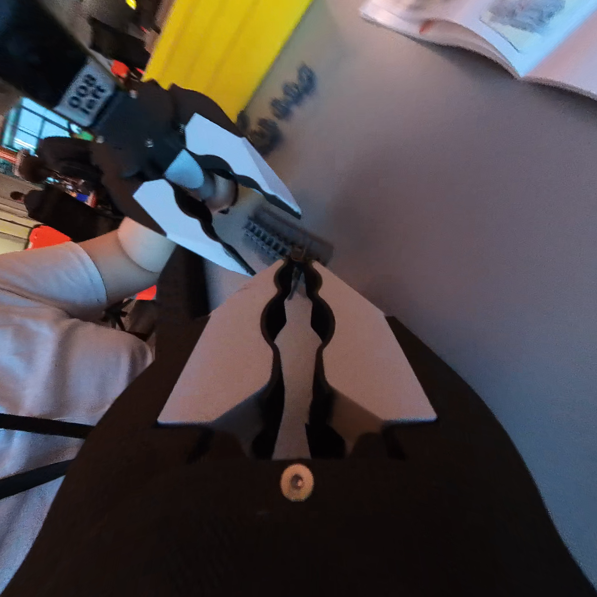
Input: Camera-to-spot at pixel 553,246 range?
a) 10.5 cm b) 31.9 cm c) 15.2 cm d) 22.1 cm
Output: a
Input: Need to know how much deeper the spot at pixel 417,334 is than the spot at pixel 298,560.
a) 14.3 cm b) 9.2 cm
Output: b
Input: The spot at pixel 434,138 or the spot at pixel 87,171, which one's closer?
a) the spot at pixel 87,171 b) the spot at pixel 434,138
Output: b
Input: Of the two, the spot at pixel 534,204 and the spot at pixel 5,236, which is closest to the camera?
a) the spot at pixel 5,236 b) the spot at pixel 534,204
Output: b
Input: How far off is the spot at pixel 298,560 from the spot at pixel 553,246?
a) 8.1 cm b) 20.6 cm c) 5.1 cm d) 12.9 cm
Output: d
